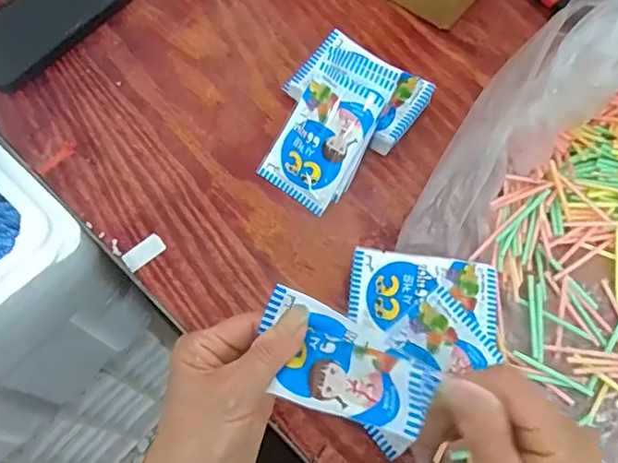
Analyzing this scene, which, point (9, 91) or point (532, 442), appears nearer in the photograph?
point (532, 442)

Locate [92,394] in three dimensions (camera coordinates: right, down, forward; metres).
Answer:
(-0.281, 0.212, 0.709)

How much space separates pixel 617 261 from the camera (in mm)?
412

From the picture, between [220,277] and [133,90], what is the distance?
20.0 cm

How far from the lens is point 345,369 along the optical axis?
0.277 m

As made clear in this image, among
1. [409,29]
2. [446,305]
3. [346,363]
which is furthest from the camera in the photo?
[409,29]

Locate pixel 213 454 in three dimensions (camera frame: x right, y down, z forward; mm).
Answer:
(-48, 113, 275)

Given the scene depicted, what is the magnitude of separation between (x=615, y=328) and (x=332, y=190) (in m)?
0.234

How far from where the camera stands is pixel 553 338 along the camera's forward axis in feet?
1.287

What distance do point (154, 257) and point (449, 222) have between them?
0.232 meters

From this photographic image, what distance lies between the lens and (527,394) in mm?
250

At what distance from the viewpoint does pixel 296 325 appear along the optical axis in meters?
0.292

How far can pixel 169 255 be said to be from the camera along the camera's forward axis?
16.90 inches

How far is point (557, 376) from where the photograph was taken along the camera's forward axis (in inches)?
15.00

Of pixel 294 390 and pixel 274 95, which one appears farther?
pixel 274 95

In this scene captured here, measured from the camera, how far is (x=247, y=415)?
0.283 m

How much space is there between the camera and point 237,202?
44.7cm

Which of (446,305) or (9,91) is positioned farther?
(9,91)

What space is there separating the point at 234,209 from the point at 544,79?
255 mm

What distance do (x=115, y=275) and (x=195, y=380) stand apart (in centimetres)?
23.2

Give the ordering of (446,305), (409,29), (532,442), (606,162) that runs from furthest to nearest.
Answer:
(409,29)
(606,162)
(446,305)
(532,442)

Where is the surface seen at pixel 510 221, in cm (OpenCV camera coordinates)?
(15.7, -0.8, 41.9)

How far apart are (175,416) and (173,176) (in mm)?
229
